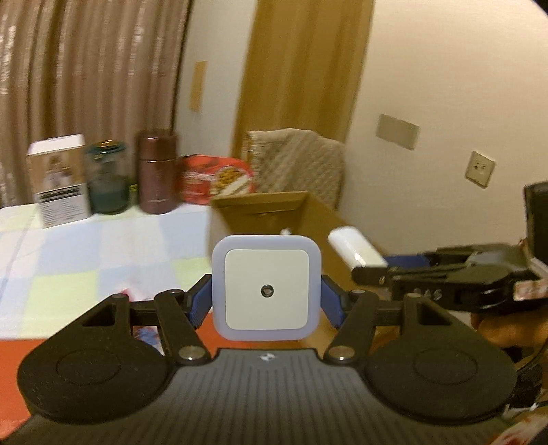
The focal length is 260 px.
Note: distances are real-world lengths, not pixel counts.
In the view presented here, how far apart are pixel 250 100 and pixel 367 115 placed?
0.48m

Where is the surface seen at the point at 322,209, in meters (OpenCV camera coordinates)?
(0.107, -0.018, 0.496)

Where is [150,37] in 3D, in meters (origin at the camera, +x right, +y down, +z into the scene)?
(-0.636, -0.983, 1.024)

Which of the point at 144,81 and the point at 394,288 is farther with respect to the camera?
the point at 144,81

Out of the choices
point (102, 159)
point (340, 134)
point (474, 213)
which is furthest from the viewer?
point (340, 134)

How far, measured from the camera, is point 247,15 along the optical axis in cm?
59.4

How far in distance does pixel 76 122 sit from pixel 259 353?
1553 mm

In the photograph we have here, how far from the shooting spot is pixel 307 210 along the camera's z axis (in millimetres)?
541

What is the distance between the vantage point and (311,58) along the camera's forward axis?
0.72m

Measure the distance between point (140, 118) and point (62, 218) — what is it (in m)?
0.99

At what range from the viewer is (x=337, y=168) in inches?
37.09

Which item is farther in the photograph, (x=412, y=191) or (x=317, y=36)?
(x=412, y=191)

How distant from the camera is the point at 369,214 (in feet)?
3.16

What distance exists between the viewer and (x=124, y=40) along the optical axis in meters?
0.95

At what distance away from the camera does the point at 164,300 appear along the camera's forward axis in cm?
9.2

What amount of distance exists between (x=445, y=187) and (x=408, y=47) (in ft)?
1.71

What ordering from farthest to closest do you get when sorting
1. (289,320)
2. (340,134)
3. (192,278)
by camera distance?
(340,134) > (192,278) > (289,320)

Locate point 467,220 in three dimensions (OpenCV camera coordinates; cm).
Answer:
(63.0, 0.5, 63.1)

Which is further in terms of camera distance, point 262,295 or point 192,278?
point 192,278

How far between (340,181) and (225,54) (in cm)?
68.2

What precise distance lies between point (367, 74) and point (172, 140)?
792mm

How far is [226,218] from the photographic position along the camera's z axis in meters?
0.47

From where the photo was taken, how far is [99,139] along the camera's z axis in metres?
1.14
